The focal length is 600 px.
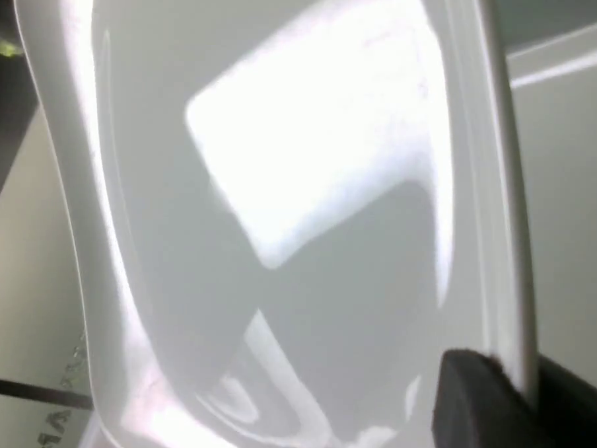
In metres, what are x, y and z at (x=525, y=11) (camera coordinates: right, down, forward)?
(0.131, -0.123, 0.357)

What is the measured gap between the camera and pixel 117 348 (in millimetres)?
272

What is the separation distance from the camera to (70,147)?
0.896ft

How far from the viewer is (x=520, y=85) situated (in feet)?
1.147

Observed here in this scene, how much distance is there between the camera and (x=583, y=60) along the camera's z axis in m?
0.320

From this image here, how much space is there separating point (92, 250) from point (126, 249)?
0.78 inches

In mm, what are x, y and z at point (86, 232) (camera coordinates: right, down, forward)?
(-100, 4, 279)

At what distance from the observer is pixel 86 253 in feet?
0.913

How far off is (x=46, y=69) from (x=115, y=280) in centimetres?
9.9

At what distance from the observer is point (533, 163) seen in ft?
1.081

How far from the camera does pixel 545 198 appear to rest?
12.44 inches

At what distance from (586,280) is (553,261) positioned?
0.021m

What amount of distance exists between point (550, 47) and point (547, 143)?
54 mm

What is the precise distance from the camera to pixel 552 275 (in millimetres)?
298

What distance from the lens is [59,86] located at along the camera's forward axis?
26.4 cm

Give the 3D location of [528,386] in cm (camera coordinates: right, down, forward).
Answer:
(3.6, 2.6, 9.7)

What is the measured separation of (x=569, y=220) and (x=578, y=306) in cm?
4.5

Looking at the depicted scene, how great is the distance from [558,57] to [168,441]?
277 millimetres
